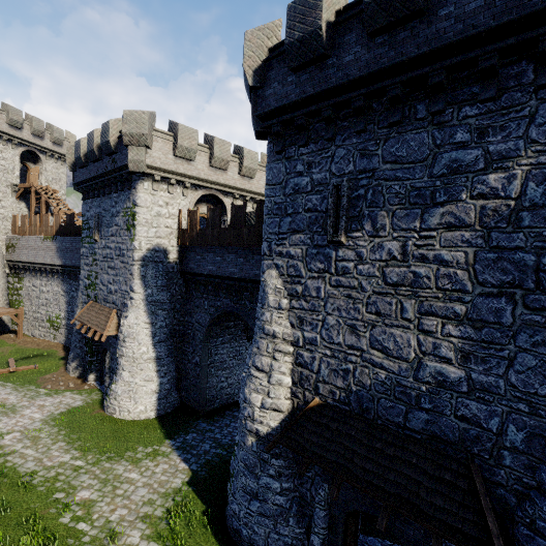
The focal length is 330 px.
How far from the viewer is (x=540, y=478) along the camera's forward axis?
644 centimetres

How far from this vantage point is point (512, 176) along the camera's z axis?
6.83 m

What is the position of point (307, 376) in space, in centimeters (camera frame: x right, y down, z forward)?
(109, 327, 1043)

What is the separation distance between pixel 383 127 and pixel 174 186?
577 inches

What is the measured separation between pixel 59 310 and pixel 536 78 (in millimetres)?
35980

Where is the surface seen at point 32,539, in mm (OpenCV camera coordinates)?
(-7614, 8433, 10517)

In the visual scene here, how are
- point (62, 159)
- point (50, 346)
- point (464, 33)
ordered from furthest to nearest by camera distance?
1. point (62, 159)
2. point (50, 346)
3. point (464, 33)

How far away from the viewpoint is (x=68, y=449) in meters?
15.7

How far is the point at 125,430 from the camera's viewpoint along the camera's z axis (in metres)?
17.6

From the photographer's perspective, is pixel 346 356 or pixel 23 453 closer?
pixel 346 356

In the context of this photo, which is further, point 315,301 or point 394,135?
point 315,301

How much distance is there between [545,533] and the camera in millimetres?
6144

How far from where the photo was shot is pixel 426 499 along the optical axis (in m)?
7.28

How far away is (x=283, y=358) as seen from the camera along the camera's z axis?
1088 cm

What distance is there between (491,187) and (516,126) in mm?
1256

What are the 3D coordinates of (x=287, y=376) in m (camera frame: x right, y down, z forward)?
(0.50, 3.41, 10.89)

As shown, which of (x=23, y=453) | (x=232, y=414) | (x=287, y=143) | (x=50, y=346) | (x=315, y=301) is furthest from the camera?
(x=50, y=346)

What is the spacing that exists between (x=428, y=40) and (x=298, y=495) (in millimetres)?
13124

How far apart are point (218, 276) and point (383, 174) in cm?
1139

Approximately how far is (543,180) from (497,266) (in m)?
1.83

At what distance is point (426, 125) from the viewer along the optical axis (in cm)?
799

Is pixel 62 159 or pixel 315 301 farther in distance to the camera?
pixel 62 159

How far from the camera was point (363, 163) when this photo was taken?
9.14m
